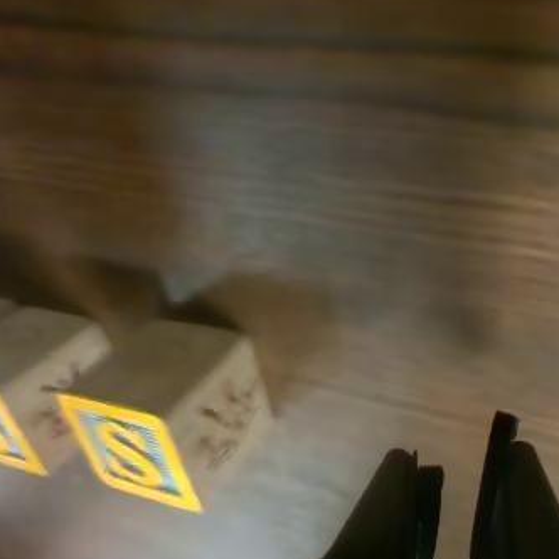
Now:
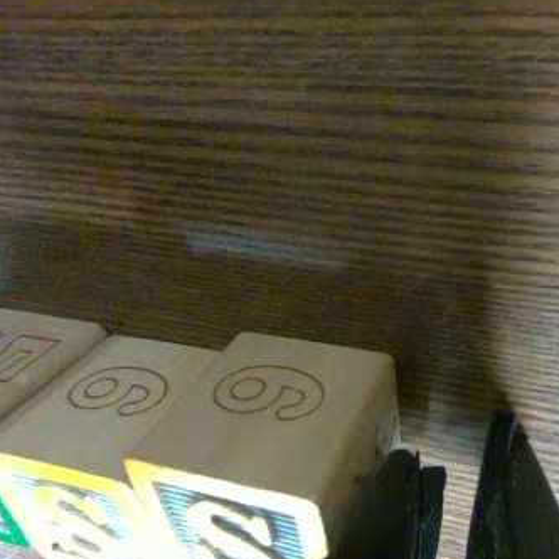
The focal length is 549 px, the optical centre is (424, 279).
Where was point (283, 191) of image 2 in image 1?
[115, 207]
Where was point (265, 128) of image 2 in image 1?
[98, 168]
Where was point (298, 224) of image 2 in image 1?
[127, 228]
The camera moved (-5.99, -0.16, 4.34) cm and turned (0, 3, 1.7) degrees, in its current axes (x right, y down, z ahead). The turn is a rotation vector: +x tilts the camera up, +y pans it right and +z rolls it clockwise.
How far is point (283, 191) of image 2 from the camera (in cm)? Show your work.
In image 1: (115, 207)
Lens distortion: small
With the camera's turn undone = (115, 207) rotated by (0, -3, -1.7) degrees = (74, 215)
Shift in x = 74 - 283 = -209 px
Pixels from centre = 74 - 424 = -350 px
Depth = (focal length × move right - pixels from centre × move ahead) / shift = (549 × (-5.99) - (-350) × 4.34) / (-209) = (-3288.51 - (-1519)) / (-209) = -1769.51 / (-209) = 8.5 cm
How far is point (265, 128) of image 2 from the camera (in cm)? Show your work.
In image 1: (98, 168)
Lens distortion: small
With the camera's turn undone = (98, 168) rotated by (0, -3, -1.7) degrees = (55, 175)
Shift in x = 55 - 265 = -210 px
Pixels from centre = 55 - 424 = -369 px
Depth = (focal length × move right - pixels from centre × move ahead) / shift = (549 × (-5.99) - (-369) × 4.34) / (-210) = (-3288.51 - (-1601.46)) / (-210) = -1687.05 / (-210) = 8.0 cm
